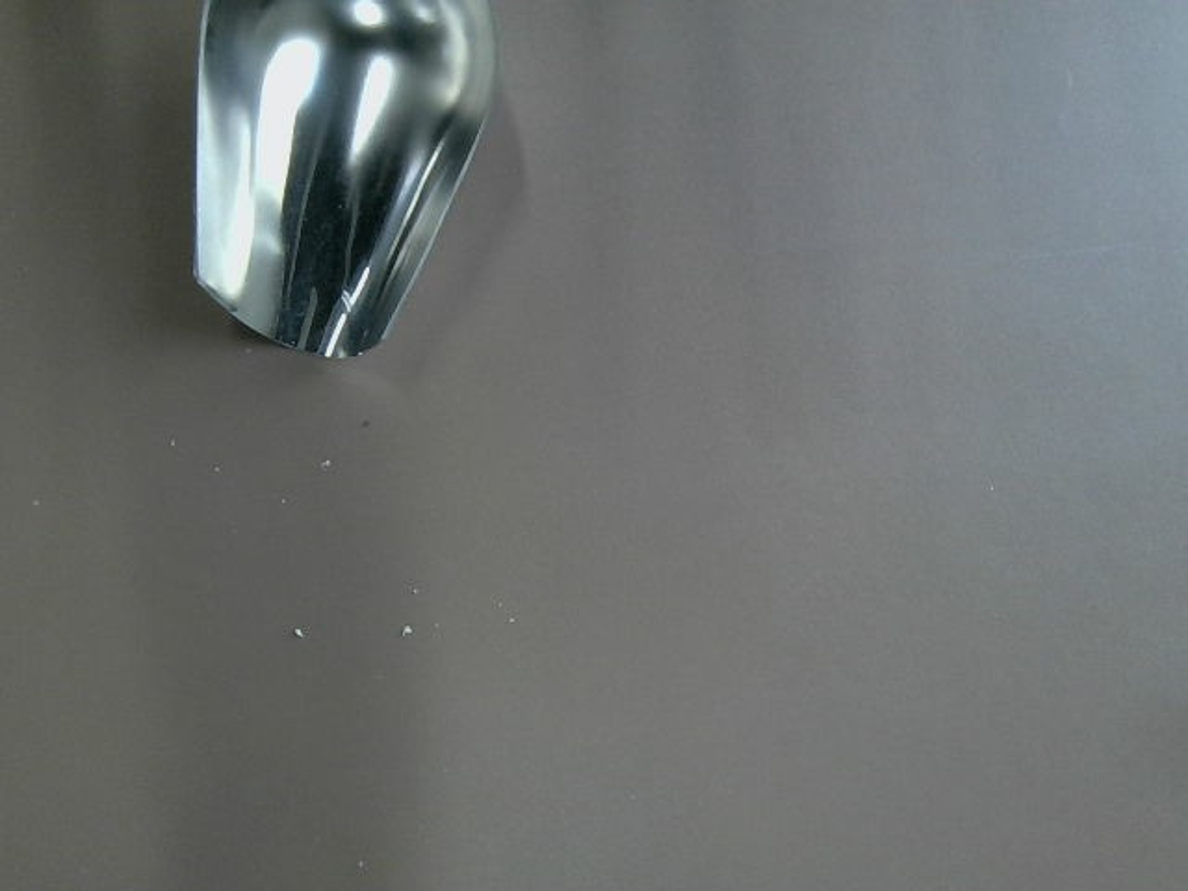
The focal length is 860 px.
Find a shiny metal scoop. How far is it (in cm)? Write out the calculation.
Pixel: (335, 167)
Endpoints: (195, 179), (461, 179)
Apparent size = 461 - 195 = 266 px
Physical size ~ 8.8 cm
Distance from the camera = focal length * physical size / apparent size = 860 * 8.8 / 266 = 28.5 cm
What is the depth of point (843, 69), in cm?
31.9
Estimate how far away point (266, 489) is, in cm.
31.5
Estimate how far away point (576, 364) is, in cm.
31.7
